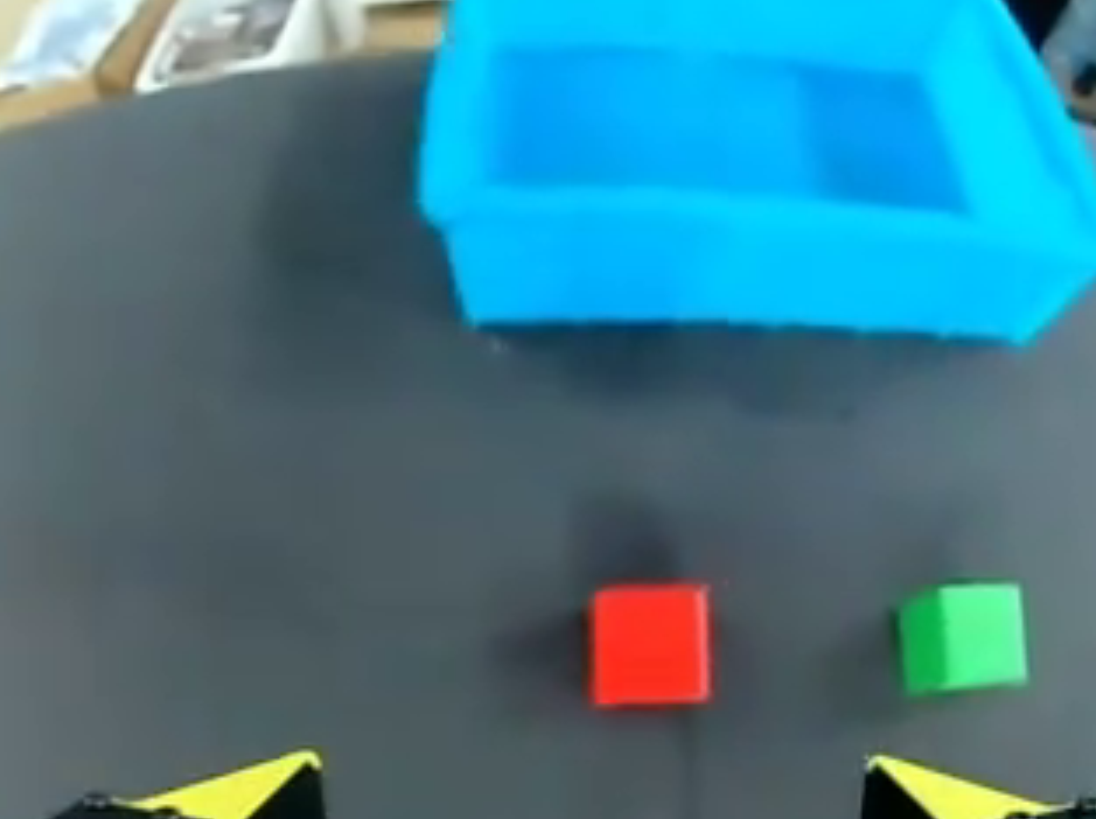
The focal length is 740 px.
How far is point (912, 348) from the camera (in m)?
0.26
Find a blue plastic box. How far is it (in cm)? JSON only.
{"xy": [758, 127], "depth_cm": 28.6}
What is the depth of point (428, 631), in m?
0.22
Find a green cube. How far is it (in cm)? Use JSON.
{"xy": [961, 635], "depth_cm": 19.7}
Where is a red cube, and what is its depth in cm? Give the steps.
Pixel: (649, 628)
Opposite edges: (651, 586), (651, 705)
Size in the image = 705 - 586 = 119 px
True size ~ 3.2 cm
Depth = focal length * true size / size in the image = 740 * 3.2 / 119 = 19.9 cm
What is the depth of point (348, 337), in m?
0.25
